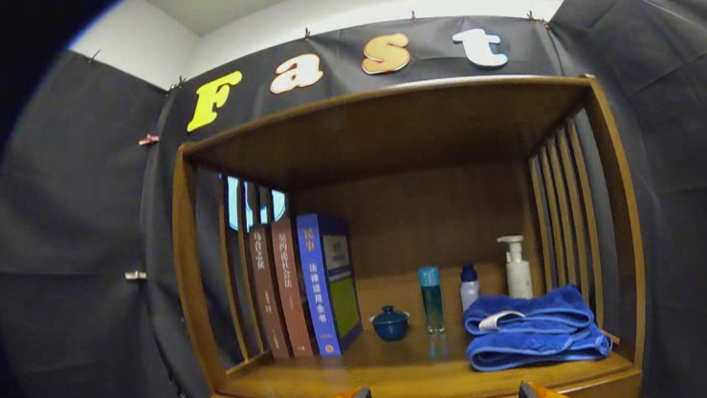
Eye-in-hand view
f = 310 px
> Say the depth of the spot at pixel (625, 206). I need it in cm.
22.8
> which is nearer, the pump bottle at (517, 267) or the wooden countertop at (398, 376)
wooden countertop
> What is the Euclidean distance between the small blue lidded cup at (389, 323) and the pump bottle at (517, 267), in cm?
25.3
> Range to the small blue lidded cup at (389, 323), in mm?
497
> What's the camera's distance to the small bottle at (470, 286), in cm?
48.7
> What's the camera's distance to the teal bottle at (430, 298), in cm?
50.3
